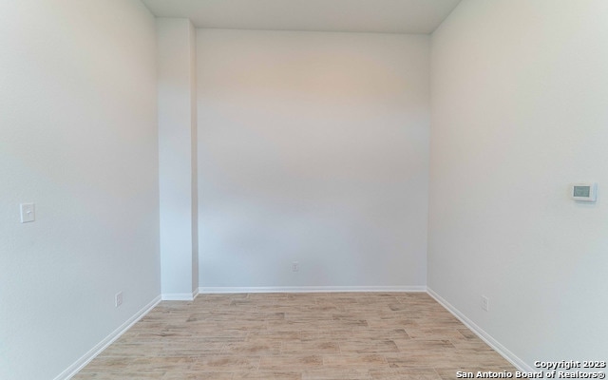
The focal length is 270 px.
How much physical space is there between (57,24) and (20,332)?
196cm

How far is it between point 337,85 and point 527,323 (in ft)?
9.50

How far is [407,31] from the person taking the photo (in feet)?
10.9

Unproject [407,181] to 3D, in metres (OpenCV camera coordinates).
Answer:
(1.30, -0.10, 3.44)

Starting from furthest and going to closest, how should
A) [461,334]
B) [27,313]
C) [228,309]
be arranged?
[228,309], [461,334], [27,313]

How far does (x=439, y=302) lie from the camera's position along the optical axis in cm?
312

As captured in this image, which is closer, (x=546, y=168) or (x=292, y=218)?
(x=546, y=168)

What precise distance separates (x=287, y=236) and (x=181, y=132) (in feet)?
5.70

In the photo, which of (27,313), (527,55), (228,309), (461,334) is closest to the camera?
(27,313)

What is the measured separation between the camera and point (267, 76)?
3328 mm

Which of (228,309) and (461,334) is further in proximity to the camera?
(228,309)

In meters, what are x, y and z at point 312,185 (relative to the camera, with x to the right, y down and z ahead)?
(0.10, -0.05, 3.40)

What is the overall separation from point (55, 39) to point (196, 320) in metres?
2.53

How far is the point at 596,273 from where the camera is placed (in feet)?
4.91

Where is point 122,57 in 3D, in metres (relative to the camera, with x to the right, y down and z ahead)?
(-1.67, -1.22, 2.50)

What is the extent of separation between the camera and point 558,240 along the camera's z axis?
171cm

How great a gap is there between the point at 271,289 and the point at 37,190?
2.45 metres

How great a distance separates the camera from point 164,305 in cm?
304

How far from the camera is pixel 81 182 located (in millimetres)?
2035

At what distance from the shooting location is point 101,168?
2.23 meters

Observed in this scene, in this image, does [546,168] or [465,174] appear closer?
[546,168]

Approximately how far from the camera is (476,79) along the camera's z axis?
2510 millimetres

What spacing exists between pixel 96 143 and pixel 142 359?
68.0 inches
